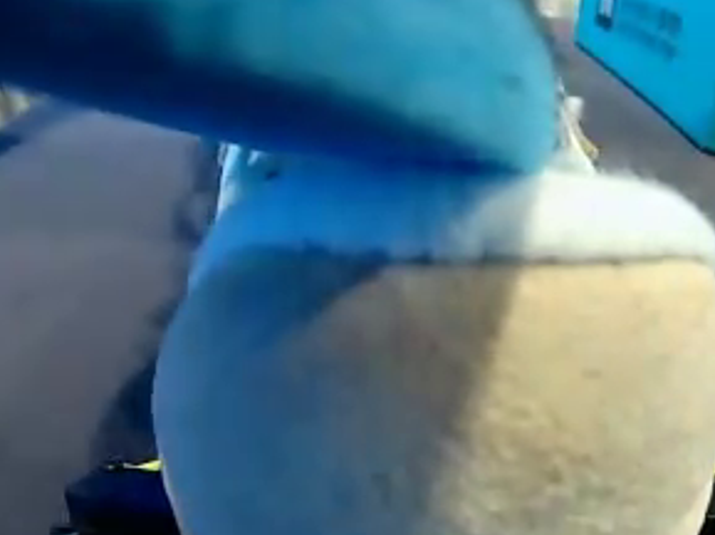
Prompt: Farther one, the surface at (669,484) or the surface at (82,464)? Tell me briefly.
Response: The surface at (82,464), I'd say.

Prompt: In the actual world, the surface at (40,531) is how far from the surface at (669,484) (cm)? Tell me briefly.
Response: About 17 cm apart.

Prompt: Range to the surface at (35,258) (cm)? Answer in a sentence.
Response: That's 24 cm.

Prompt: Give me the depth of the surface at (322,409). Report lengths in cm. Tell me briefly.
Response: Close to 5 cm.

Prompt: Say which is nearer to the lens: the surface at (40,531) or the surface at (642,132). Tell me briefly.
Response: Looks like the surface at (40,531).

